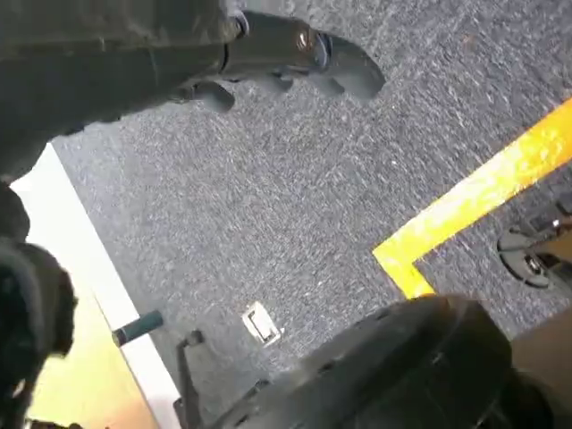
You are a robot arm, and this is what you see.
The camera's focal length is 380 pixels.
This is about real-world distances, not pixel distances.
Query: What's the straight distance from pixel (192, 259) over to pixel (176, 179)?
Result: 0.277 metres
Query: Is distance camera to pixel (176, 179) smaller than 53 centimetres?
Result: no
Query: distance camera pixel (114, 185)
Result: 1.586 metres
